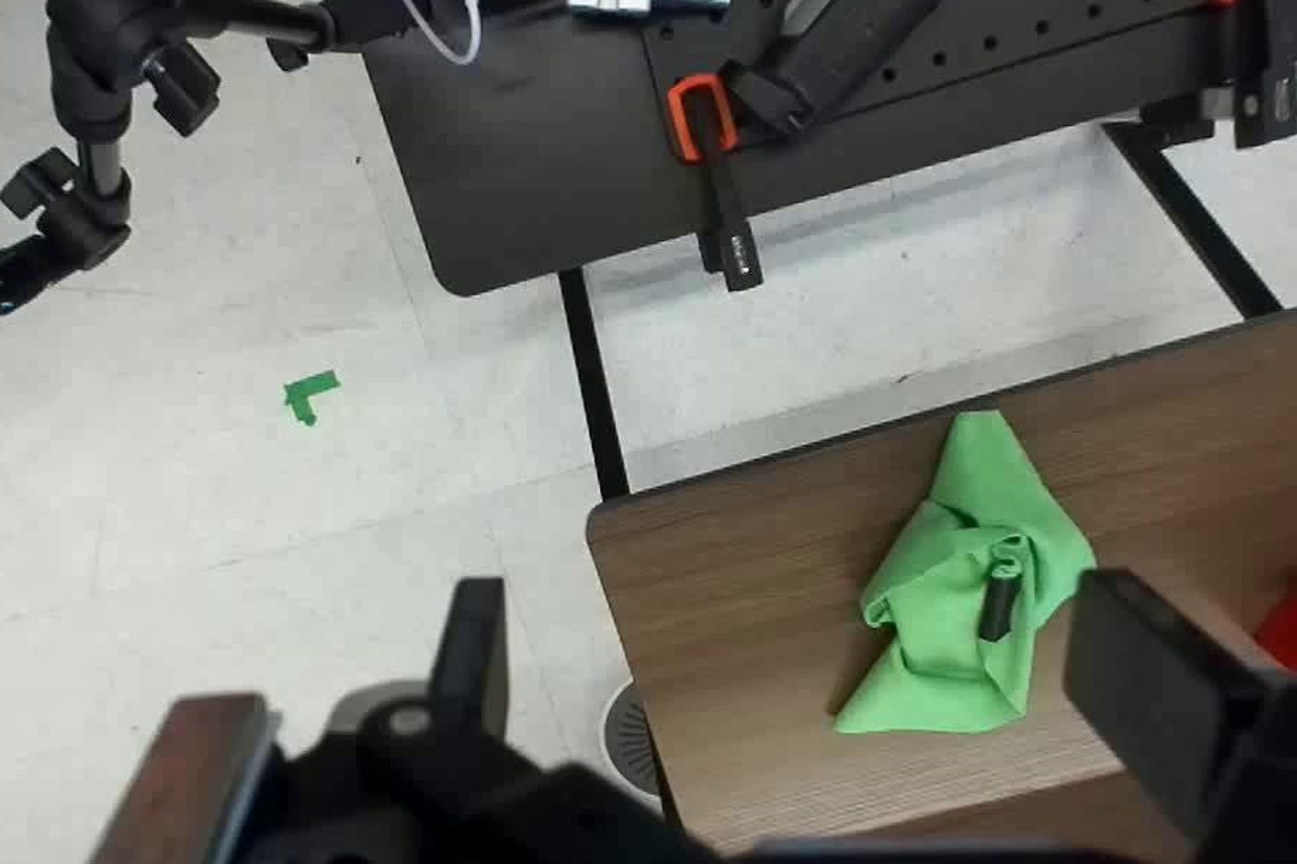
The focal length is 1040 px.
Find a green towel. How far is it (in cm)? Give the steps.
Pixel: (940, 632)
Edges: (884, 556), (1042, 629)
Size in pixels = √((1042 - 884)² + (629 - 556)²) = 174 px
Real size ≈ 10.9 cm
Distance = focal length · real size / size in pixels = 1040 · 10.9 / 174 = 65.1 cm
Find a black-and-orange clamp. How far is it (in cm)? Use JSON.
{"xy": [728, 219], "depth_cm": 60.2}
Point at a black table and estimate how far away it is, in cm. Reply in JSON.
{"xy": [545, 169], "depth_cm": 60.9}
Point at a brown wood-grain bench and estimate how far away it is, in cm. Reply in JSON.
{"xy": [731, 610], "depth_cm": 69.4}
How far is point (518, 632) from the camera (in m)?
1.499
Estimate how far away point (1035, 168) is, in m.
1.267
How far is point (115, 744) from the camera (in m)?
1.567
